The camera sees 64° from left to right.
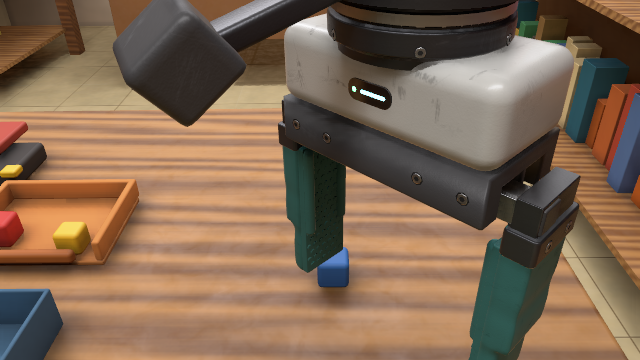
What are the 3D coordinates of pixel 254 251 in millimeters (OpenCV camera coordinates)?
(-87, 95, 678)

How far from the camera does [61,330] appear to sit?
0.567 metres

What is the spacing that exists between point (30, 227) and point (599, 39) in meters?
3.146

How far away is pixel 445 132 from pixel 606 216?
70.81 inches

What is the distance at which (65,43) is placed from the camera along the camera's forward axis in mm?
4211

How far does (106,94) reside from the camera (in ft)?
10.628

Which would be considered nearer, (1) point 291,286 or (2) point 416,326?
(2) point 416,326

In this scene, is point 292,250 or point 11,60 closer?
point 292,250

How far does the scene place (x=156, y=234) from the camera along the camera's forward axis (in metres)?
0.713

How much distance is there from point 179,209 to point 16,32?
3.795m

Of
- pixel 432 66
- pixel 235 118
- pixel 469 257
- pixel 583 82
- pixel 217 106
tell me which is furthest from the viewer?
pixel 217 106

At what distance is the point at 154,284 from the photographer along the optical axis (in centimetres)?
62.7

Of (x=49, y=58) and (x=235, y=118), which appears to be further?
(x=49, y=58)

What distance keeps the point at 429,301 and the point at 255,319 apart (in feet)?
0.665

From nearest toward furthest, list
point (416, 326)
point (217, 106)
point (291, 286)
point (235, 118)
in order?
point (416, 326)
point (291, 286)
point (235, 118)
point (217, 106)

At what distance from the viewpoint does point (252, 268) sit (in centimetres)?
64.9

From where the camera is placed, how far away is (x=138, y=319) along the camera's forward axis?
1.899 ft

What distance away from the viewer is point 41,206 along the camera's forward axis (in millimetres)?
763

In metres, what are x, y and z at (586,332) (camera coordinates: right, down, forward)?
(0.289, 0.165, 0.552)

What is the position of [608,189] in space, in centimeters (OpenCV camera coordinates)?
(104.1, 3.4, 183.6)

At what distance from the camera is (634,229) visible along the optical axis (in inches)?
64.36

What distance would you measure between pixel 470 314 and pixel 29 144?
2.515 feet

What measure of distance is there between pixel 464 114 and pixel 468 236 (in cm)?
58.1
